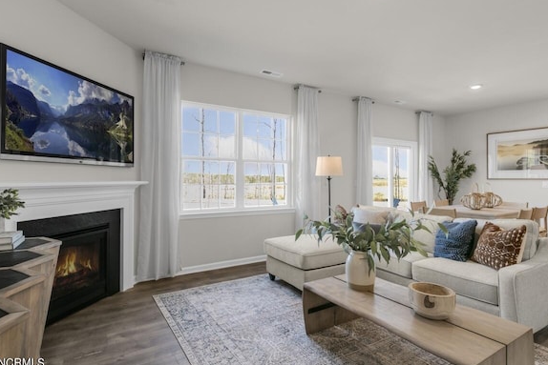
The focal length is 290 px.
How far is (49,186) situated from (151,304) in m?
1.45

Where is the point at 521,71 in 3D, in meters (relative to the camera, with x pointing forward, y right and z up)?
(4.20, 3.50, 1.57)

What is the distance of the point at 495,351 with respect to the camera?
4.46 feet

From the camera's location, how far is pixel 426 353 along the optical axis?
6.93ft

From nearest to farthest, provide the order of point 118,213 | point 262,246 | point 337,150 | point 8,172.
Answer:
point 8,172
point 118,213
point 262,246
point 337,150

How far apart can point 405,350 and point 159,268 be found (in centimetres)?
276

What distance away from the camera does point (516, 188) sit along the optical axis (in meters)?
6.06

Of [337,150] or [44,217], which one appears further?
[337,150]

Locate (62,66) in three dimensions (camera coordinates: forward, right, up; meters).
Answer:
(2.57, -1.93, 1.06)

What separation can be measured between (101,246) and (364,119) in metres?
4.73

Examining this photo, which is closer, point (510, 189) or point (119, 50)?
point (119, 50)

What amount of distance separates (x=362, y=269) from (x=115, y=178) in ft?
9.04

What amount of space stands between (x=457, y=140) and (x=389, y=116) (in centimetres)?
208

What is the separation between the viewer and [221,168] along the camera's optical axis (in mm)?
4242

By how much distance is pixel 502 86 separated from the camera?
485 cm

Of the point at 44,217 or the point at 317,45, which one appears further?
the point at 317,45

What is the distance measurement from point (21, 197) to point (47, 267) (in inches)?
40.0

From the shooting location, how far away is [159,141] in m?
3.55

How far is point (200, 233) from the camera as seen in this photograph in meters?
3.96

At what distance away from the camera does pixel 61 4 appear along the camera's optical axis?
2532mm

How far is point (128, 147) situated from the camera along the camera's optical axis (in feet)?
10.9

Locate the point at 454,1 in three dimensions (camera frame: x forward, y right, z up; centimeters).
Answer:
(252, 155, 156)

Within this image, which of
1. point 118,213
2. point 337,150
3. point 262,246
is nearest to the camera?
point 118,213
